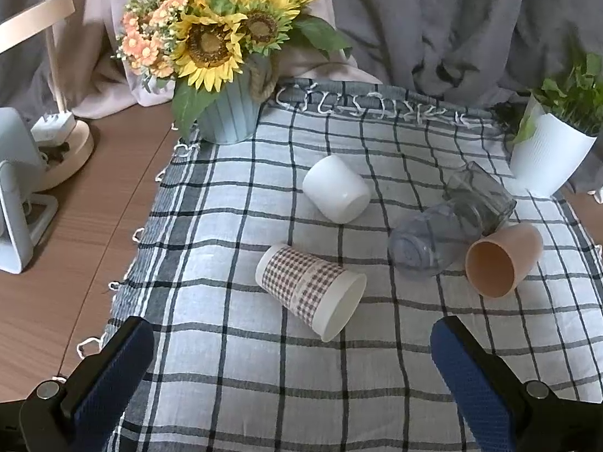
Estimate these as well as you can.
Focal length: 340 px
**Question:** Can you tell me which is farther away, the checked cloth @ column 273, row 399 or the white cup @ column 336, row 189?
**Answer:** The farther one is the white cup.

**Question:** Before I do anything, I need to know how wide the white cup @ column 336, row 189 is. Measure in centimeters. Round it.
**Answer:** I'd put it at 8cm.

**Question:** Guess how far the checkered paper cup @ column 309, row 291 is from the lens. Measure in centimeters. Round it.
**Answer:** About 29cm from the camera.

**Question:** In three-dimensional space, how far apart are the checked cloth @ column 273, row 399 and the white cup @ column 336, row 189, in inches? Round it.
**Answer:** Estimated: 9in.

